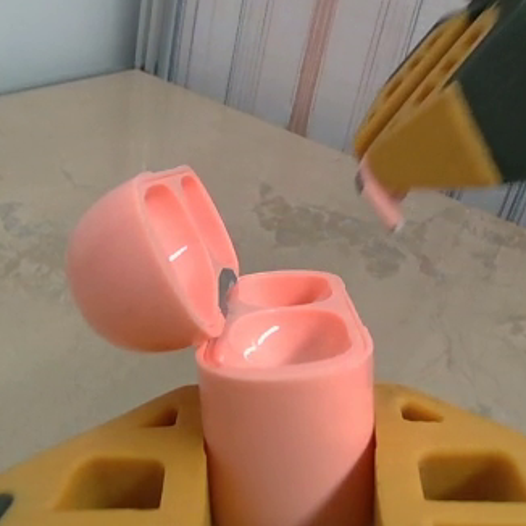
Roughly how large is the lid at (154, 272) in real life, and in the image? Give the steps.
True size ≈ 2.1 cm
Endpoints: (113, 190), (190, 344)
Size in the image = √((190 − 113)² + (344 − 190)²) = 172 px
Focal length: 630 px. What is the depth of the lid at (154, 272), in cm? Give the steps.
Depth = focal length × true size / size in the image = 630 × 2.1 / 172 = 7.7 cm
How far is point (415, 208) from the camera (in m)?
0.67
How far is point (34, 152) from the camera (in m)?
0.60
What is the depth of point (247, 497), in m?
0.07
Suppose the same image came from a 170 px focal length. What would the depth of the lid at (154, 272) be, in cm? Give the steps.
Depth = focal length × true size / size in the image = 170 × 2.1 / 172 = 2.1 cm
